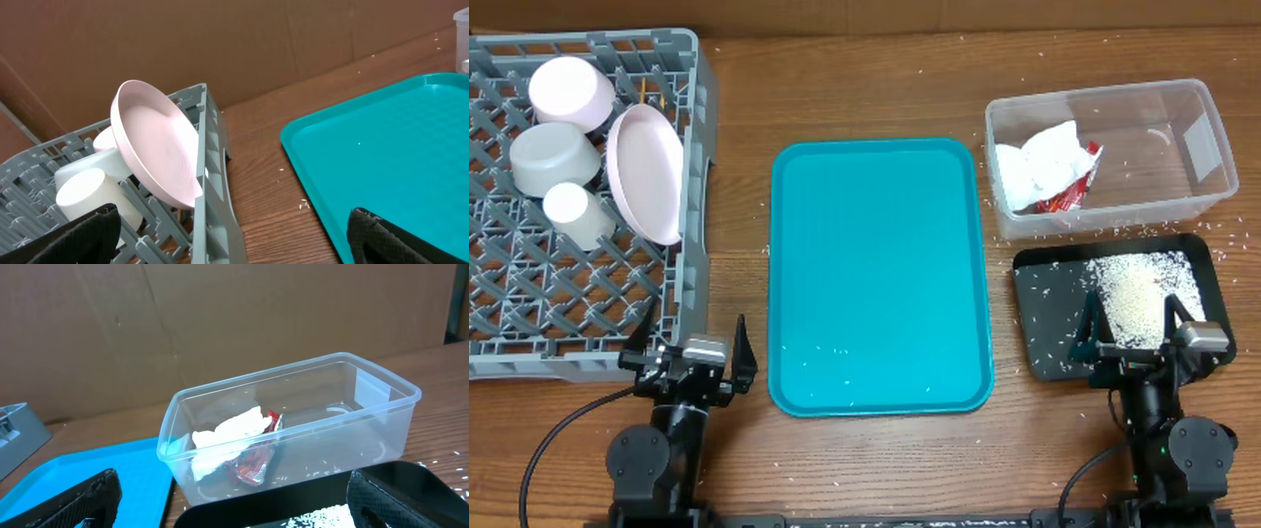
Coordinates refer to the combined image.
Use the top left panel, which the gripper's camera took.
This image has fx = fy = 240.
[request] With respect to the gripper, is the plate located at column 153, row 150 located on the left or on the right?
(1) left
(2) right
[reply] 1
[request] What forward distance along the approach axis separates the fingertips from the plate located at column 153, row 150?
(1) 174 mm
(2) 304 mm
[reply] 1
